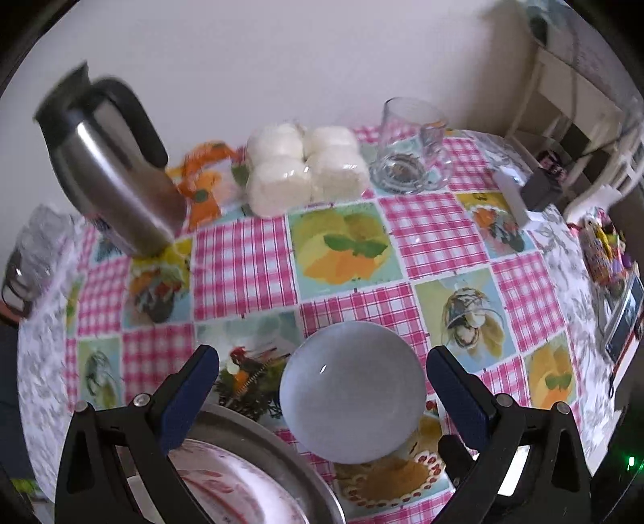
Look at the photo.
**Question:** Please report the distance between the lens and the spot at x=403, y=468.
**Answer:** 18.0 centimetres

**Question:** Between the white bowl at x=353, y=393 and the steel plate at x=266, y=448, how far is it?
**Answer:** 8.6 centimetres

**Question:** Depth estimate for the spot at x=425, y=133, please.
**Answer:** 21.9 centimetres

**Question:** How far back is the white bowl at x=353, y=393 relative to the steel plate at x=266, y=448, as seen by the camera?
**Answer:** 4.6 centimetres

